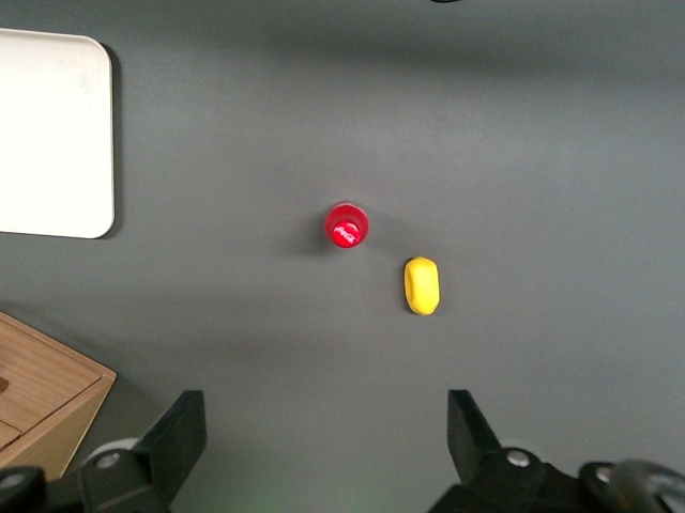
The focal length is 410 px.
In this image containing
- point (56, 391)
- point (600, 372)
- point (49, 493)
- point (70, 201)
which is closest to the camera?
point (49, 493)

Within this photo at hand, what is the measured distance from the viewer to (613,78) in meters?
0.560

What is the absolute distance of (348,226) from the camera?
40.7 cm

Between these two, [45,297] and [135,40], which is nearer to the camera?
[135,40]

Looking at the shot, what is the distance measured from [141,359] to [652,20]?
2.829 ft

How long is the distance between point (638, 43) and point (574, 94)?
0.344ft

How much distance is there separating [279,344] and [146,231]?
253 mm

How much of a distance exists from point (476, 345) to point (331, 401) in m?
0.237

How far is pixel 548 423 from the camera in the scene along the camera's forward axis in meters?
0.645

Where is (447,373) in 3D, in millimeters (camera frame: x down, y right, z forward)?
(178, 153, 629)

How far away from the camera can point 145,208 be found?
1.903 feet

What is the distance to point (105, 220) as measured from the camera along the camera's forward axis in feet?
1.902

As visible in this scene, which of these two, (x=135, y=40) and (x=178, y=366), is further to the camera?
(x=178, y=366)

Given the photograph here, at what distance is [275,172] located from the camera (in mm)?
574

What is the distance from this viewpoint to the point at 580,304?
613 millimetres

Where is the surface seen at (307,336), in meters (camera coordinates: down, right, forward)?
(0.118, -0.059, 0.615)

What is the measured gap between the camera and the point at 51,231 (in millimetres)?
582

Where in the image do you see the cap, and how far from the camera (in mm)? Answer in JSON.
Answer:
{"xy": [347, 224], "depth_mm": 407}
